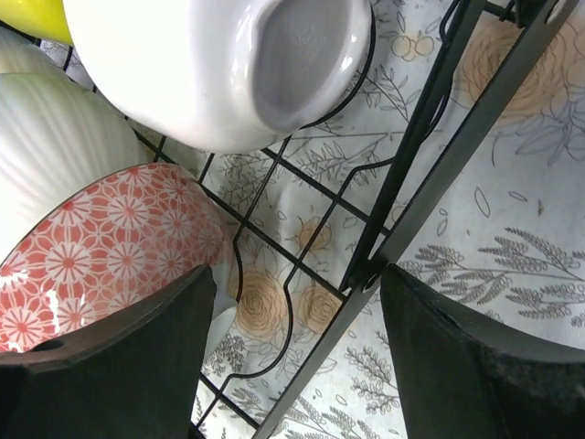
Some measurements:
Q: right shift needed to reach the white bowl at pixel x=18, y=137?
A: No.
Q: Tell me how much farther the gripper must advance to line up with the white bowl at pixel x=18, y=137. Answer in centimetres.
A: 3.7 cm from the fingertips.
